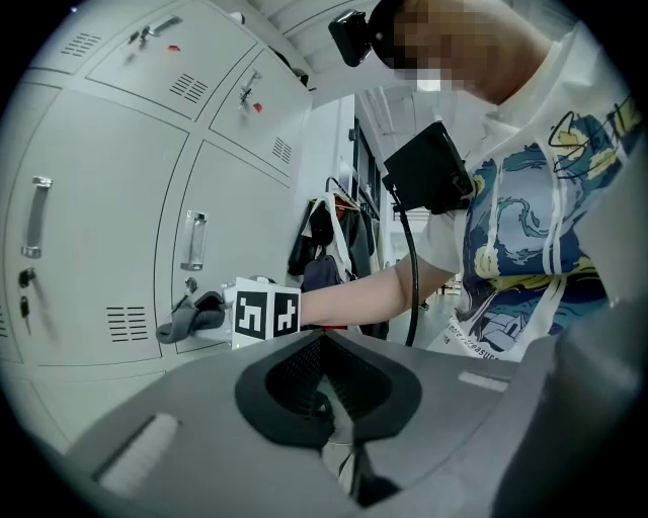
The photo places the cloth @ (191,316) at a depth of 18.8 cm.
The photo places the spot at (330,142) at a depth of 155.9 cm.
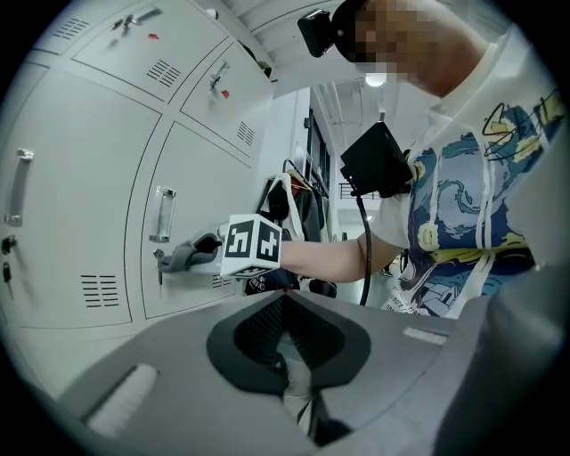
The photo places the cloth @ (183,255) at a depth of 21.0 cm.
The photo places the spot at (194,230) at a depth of 28.4 cm.
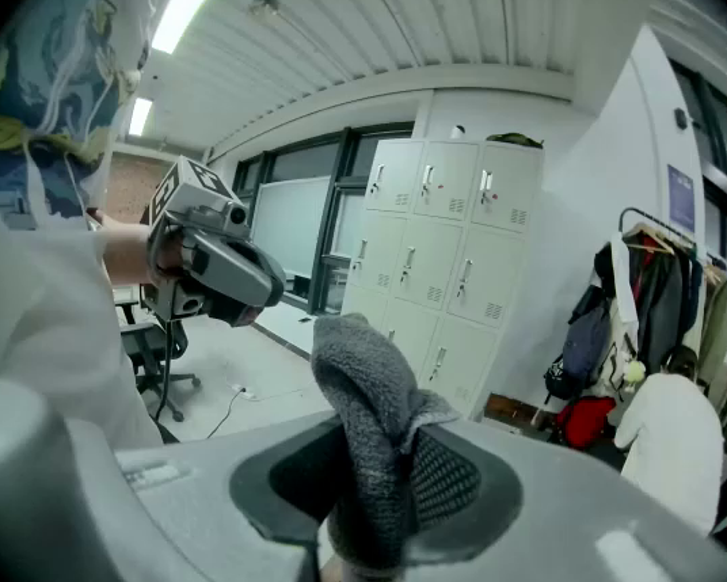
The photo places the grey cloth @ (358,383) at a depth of 8.5 cm.
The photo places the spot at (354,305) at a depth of 124.0 cm.
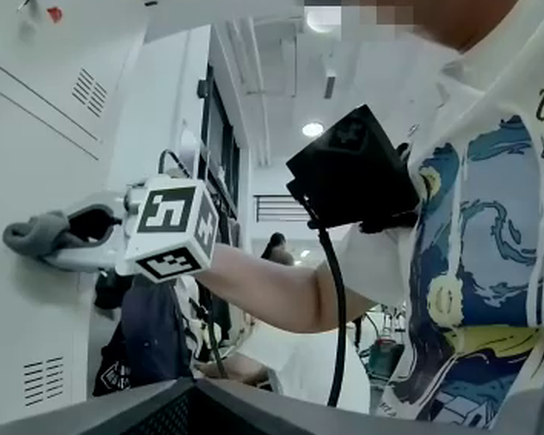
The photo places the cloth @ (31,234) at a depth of 14.7 cm.
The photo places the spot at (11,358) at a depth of 12.2 cm.
